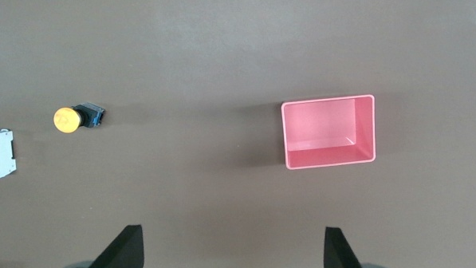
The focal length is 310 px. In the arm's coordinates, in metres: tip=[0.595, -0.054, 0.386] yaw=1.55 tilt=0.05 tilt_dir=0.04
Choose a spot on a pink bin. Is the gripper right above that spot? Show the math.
Pink bin: at (328, 132)
Spot straight below the gripper: (248, 119)
Offset right in the image ~ 0.146 m
Offset up in the image ~ -0.027 m
Image right, in the arm's axes = (cos(yaw), sin(yaw)) = (cos(1.55), sin(1.55)) = (0.021, 1.000)
Image up, in the arm's axes = (-sin(yaw), cos(yaw)) = (-1.000, 0.021)
Move = offset right * image right + offset up * image up = 0.146 * (0.021, 1.000) + (-0.027) * (-1.000, 0.021) = (0.030, 0.145) m
Target = tip + move = (0.595, -0.054) + (0.030, 0.145) = (0.625, 0.091) m
Distance to move = sqrt(0.030**2 + 0.145**2) = 0.148 m
Lined up (within 0.02 m)? 0.148 >= 0.02, so no
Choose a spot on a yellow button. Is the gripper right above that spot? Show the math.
Yellow button: at (66, 119)
Spot straight below the gripper: (248, 119)
Offset right in the image ~ -0.273 m
Offset up in the image ~ 0.017 m
Image right, in the arm's axes = (cos(yaw), sin(yaw)) = (cos(1.55), sin(1.55)) = (0.021, 1.000)
Image up, in the arm's axes = (-sin(yaw), cos(yaw)) = (-1.000, 0.021)
Move = offset right * image right + offset up * image up = -0.273 * (0.021, 1.000) + 0.017 * (-1.000, 0.021) = (-0.023, -0.273) m
Target = tip + move = (0.595, -0.054) + (-0.023, -0.273) = (0.572, -0.327) m
Distance to move = sqrt((-0.023)**2 + (-0.273)**2) = 0.274 m
Lined up (within 0.02 m)? 0.274 >= 0.02, so no
